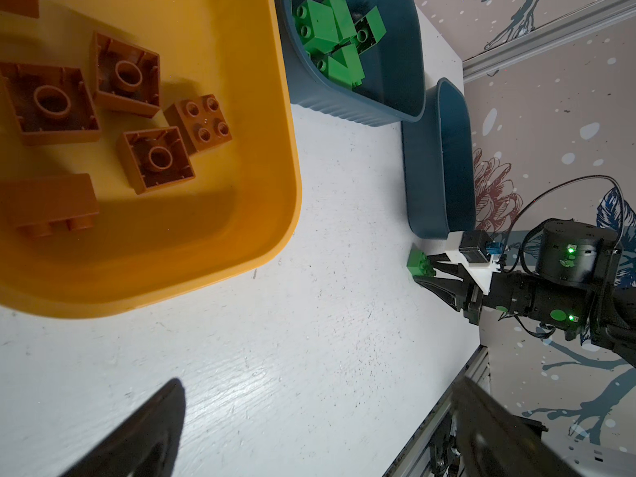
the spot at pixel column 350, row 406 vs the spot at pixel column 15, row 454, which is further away spot at pixel column 350, row 406
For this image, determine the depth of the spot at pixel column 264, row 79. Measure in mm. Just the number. 194
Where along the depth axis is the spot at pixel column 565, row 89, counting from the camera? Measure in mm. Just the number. 622
